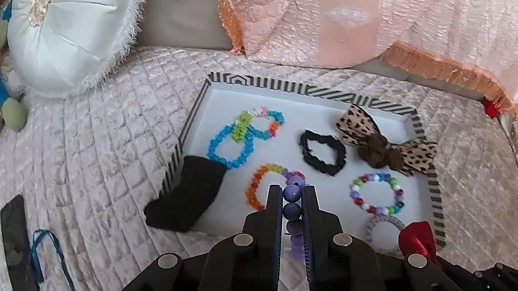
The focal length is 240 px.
Distance (the black scrunchie at (311,160), the quilted bed cover at (87,161)):
13 in.
the black scrunchie at (311,160)/the tray at (313,108) farther from lens:
The tray.
